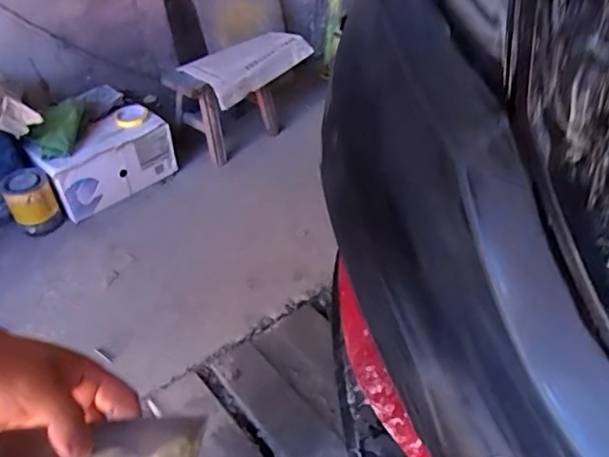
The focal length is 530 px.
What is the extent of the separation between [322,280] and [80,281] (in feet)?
1.867

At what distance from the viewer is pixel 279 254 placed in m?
1.332

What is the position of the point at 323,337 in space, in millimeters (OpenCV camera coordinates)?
(42, 235, 1156)

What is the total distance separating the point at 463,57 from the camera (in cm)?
35.3

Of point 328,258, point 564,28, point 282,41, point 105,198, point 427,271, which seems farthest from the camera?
point 282,41

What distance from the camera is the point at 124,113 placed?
1.486 meters

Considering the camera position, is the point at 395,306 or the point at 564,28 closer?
the point at 564,28

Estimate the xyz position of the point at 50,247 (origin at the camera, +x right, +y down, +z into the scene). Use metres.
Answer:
(-0.652, 0.048, 1.370)

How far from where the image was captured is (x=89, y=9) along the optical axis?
149.3 cm

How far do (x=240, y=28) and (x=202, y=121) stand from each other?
0.438 meters

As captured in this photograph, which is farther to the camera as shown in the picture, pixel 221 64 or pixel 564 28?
pixel 221 64

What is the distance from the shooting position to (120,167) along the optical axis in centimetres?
143.5

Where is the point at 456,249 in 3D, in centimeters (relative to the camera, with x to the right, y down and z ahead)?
(9.9, 1.4, 34.7)

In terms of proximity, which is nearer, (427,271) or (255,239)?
(427,271)

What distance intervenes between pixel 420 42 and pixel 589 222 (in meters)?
0.187

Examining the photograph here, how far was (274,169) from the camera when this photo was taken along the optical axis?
5.139 feet

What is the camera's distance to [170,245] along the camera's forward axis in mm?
1350

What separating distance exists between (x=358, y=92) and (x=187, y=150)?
116.3 cm

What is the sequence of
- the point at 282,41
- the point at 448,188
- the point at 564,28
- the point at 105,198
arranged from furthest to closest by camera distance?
the point at 282,41 → the point at 105,198 → the point at 448,188 → the point at 564,28

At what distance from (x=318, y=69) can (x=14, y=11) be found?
38.33 inches

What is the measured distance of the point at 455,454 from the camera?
394 mm

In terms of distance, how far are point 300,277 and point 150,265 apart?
366 millimetres

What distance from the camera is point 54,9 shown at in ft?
4.721
